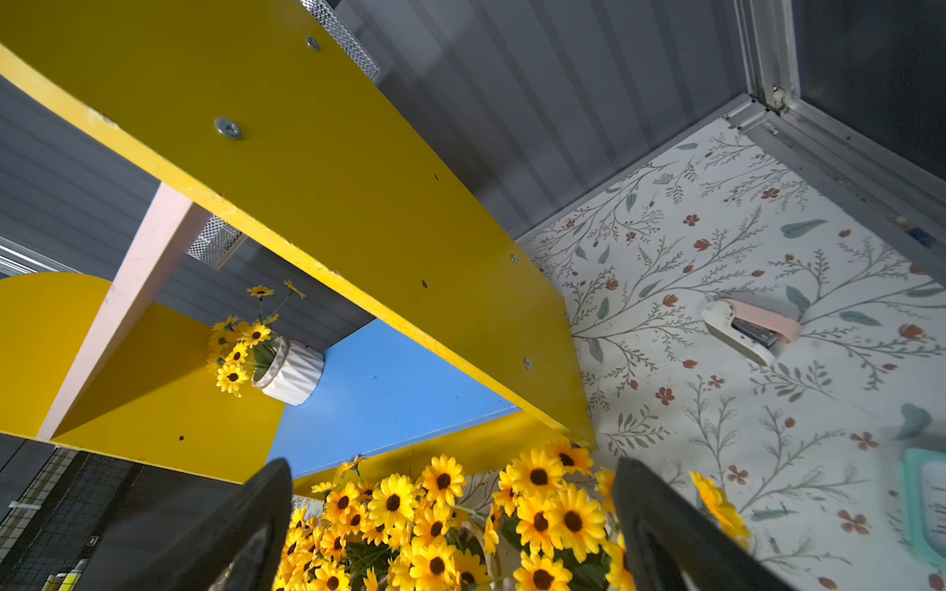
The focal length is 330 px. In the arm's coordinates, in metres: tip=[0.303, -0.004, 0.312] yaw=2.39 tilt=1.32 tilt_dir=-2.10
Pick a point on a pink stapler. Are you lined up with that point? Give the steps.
Pink stapler: at (749, 330)
Going straight down, the gripper lands at: (707, 584)
Error right in the image ~ 0.115 m
Error up in the image ~ 0.161 m
Image right, in the arm's axes = (cos(yaw), sin(yaw)) = (cos(2.39), sin(2.39)) = (-0.731, 0.683)
Image up, in the arm's axes = (-sin(yaw), cos(yaw)) = (-0.683, -0.731)
Move = error right * image right + error up * image up = 0.115 * (-0.731, 0.683) + 0.161 * (-0.683, -0.731) = (-0.194, -0.039) m
Goal = tip + move = (0.303, -0.004) + (-0.194, -0.039) = (0.109, -0.043) m
Distance to move = sqrt((-0.194)**2 + (-0.039)**2) = 0.198 m
Lined up (within 0.02 m)? 0.198 >= 0.02, so no
